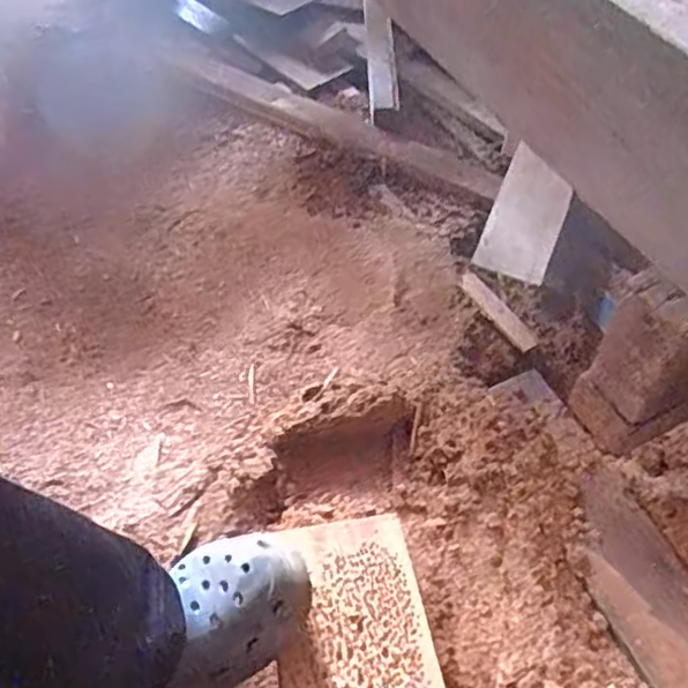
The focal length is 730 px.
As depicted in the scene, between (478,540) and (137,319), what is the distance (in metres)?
0.464

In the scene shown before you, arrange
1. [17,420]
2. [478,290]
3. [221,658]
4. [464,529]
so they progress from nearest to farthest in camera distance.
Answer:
1. [221,658]
2. [464,529]
3. [17,420]
4. [478,290]

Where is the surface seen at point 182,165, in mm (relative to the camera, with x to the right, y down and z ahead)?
(-225, -249, 1022)

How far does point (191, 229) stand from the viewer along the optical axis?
0.940 metres

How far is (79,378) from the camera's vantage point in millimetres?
800

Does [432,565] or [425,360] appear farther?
[425,360]

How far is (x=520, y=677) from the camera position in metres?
0.589

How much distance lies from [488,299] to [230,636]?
471 millimetres

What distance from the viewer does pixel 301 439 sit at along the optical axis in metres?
0.725

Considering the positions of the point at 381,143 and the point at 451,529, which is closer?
the point at 451,529

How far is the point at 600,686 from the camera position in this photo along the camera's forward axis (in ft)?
1.888

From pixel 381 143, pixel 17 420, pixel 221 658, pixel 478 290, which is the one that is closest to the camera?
pixel 221 658

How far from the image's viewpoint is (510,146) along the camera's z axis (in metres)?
0.922

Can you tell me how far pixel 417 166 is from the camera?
970 mm

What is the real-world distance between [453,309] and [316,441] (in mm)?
230

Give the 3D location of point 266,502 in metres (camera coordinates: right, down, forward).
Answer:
(-0.075, 0.153, 0.703)

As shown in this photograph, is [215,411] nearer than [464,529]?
No

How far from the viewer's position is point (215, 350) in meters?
0.817

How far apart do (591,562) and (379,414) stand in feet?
0.771

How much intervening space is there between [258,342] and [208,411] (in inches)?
3.91

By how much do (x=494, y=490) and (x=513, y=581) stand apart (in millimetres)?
78

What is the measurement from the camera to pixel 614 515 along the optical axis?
0.658m

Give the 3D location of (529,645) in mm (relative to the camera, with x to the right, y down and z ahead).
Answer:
(151, 246, 595)
